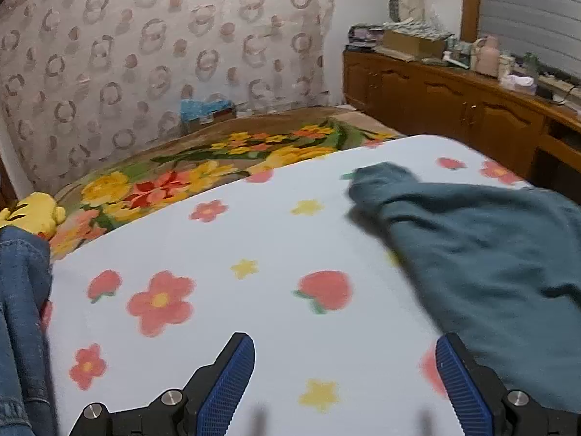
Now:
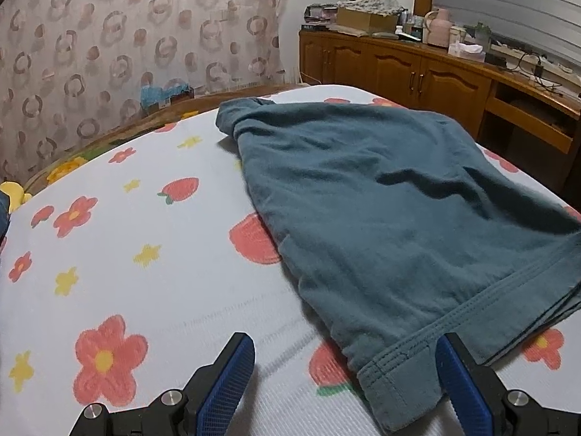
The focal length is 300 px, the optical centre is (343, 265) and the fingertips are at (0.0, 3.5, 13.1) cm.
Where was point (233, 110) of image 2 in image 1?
[375, 183]
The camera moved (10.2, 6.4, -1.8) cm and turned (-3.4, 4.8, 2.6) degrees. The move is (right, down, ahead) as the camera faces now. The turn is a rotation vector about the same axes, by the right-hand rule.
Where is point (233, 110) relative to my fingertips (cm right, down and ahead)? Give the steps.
Match in image 1: (375, 183)
Lens distortion: too large to triangulate
Depth by eye: about 23.6 cm
Right of the camera: about -10.0 cm
Down from the camera: about -14.2 cm
Offset = (right, down, depth) - fingertips = (-10.0, -14.2, 23.6) - (0.0, 3.5, 13.1) = (-10.0, -17.7, 10.5) cm
Between the fingers? no
